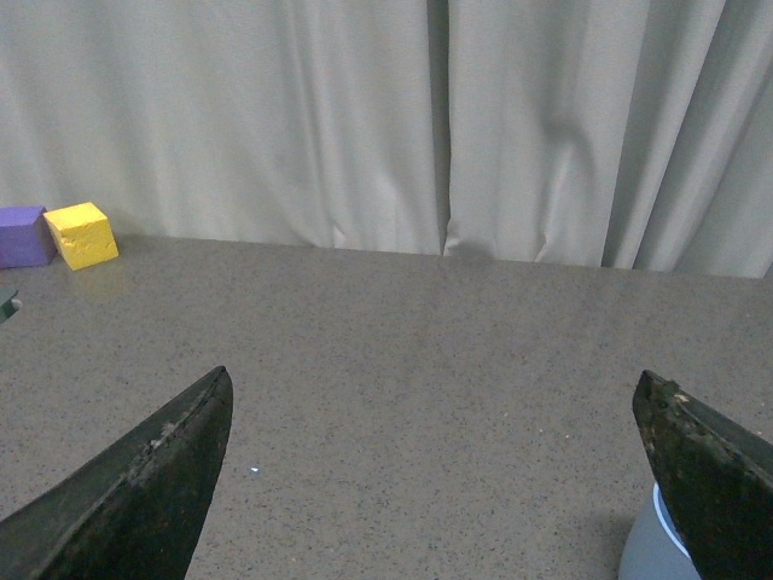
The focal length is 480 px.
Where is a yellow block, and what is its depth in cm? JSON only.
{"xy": [81, 233], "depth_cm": 60.0}
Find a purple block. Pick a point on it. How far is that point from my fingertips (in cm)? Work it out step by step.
Where the fingertips would meet: at (435, 384), depth ≈ 10.2 cm
Purple block: at (24, 233), depth ≈ 59.1 cm
Forward = object depth − fingertip depth = 59.1 − 10.2 = 48.9 cm
Right of the fingertips ≈ -45.8 cm
Down from the fingertips ≈ -9.7 cm
Total distance = √(forward² + right² + down²) = √(48.9² + (-45.8)² + (-9.7)²) = 67.7 cm
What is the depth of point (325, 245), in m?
0.69
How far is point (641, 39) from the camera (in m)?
0.52
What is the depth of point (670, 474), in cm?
8.4
